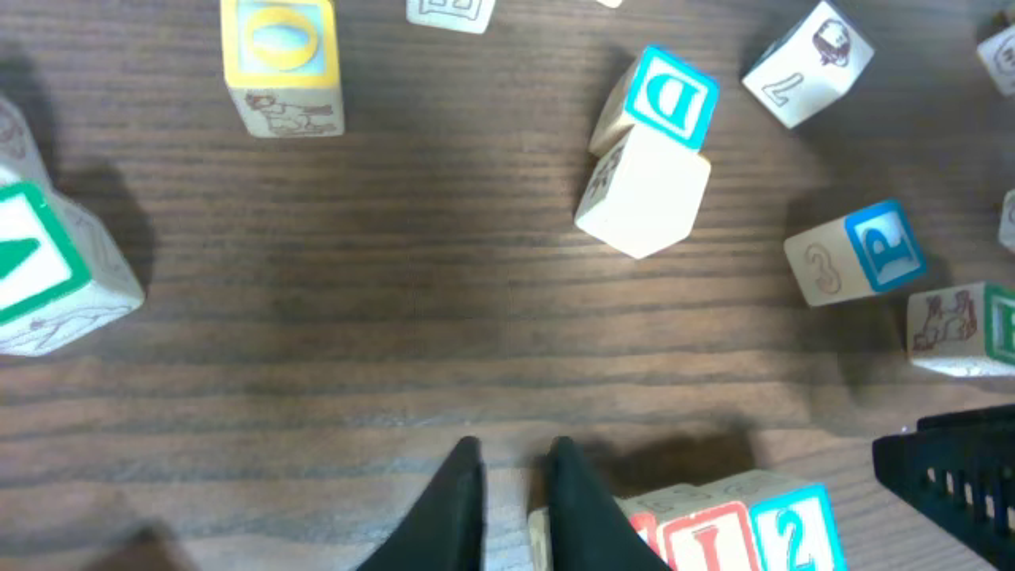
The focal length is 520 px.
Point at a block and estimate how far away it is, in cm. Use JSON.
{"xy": [279, 38], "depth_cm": 14.1}
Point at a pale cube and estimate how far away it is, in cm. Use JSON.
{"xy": [639, 205], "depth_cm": 16.2}
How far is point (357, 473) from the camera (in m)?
0.15
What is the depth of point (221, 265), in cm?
15.5
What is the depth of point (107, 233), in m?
0.14
